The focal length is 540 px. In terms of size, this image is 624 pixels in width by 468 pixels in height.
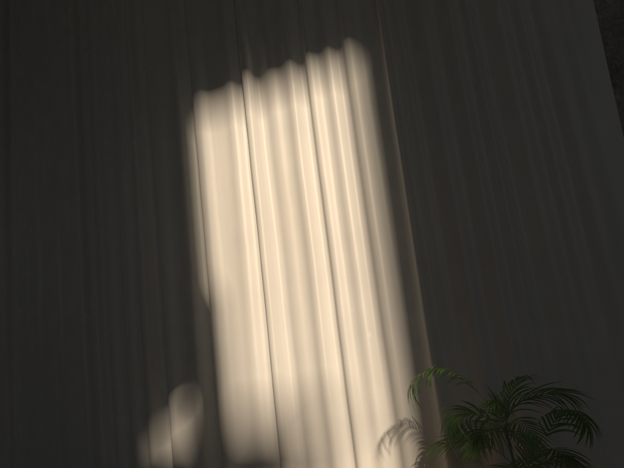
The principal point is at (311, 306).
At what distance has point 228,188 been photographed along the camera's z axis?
5148 millimetres

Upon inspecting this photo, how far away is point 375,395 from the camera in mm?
4367

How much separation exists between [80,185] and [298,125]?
258cm

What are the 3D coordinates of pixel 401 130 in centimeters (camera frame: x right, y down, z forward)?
(75, -147, 447)

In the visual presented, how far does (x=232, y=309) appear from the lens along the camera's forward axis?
16.4ft

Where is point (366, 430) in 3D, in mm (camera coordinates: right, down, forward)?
(446, 1015, 4378)

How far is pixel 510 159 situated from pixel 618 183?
783mm

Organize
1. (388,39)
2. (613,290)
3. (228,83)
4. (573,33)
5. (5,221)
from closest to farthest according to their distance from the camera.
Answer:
(613,290), (573,33), (388,39), (228,83), (5,221)

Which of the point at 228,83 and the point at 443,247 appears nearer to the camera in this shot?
the point at 443,247

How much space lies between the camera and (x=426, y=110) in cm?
449

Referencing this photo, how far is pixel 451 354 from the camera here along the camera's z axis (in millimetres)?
4202

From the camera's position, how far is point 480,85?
169 inches

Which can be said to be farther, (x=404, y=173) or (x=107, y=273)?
(x=107, y=273)

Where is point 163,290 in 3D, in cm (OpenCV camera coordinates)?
(-145, -15, 523)

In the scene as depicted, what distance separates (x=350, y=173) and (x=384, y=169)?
0.30 m

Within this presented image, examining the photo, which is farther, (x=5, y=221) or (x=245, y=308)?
(x=5, y=221)

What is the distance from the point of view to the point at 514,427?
3.15 meters

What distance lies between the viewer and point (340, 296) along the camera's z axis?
4.56m

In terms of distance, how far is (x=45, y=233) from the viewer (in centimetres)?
596

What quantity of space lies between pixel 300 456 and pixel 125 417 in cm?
192

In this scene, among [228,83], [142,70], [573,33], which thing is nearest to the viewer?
[573,33]

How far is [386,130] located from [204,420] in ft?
10.0

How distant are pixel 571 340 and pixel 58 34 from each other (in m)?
6.36
